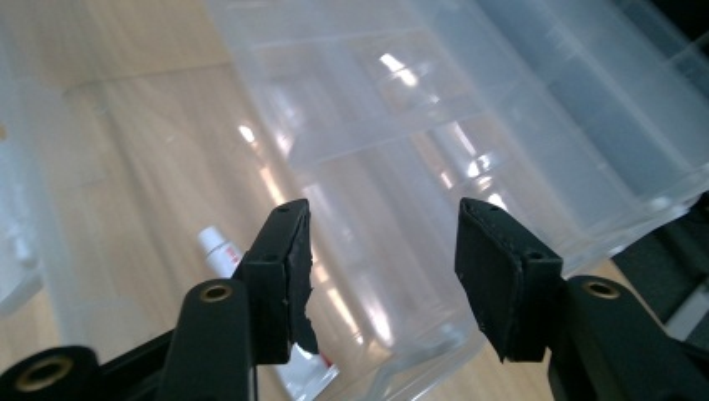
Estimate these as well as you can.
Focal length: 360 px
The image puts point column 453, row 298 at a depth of 303 mm.
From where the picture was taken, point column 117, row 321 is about 228 mm away.
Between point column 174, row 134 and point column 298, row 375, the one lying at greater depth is point column 174, row 134.
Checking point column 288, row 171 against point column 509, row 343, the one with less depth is point column 509, row 343.
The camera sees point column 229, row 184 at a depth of 292 mm.
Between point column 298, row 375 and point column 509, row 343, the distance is 200 mm.
